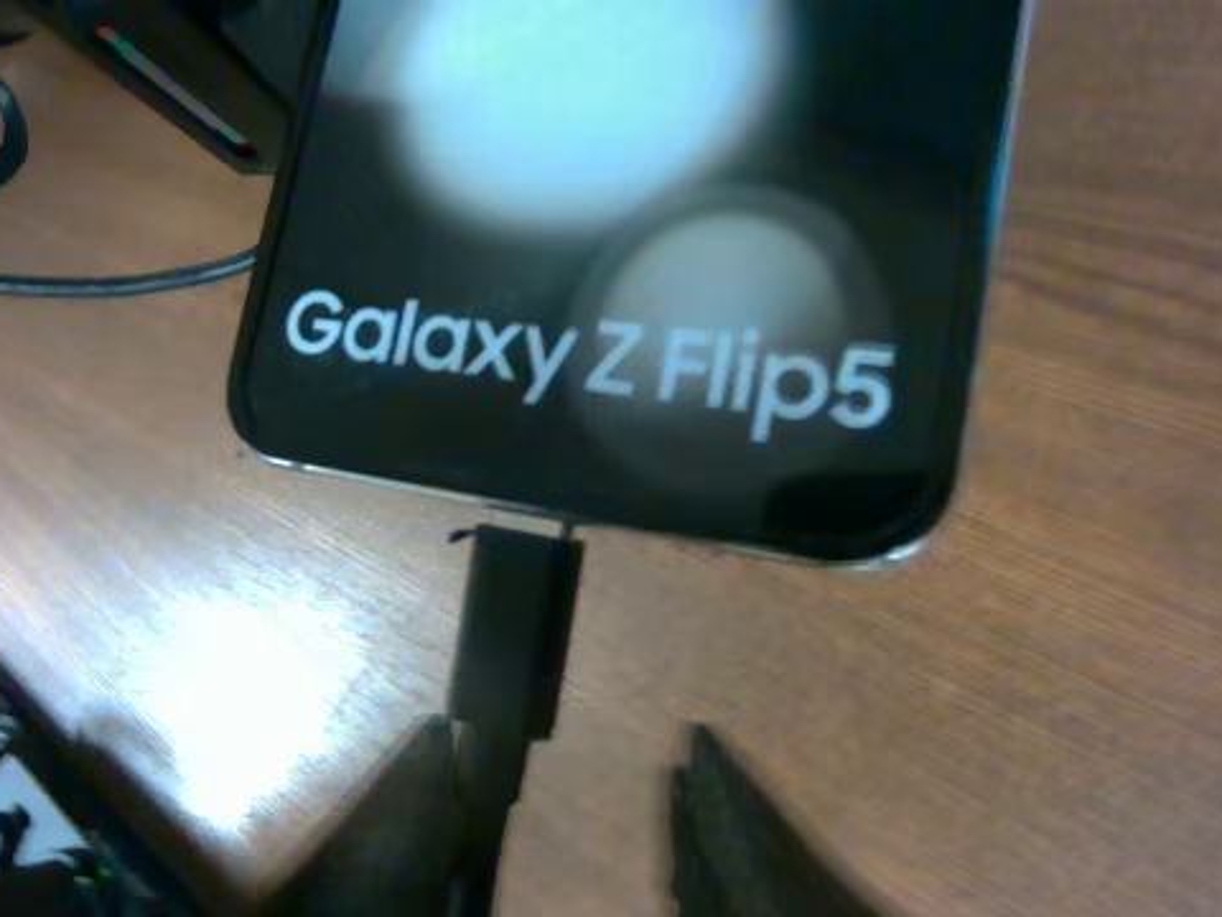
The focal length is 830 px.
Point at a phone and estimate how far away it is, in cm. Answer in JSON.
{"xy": [614, 306], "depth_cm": 7.5}
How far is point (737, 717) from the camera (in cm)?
25.7
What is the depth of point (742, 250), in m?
0.073
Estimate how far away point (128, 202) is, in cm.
48.5
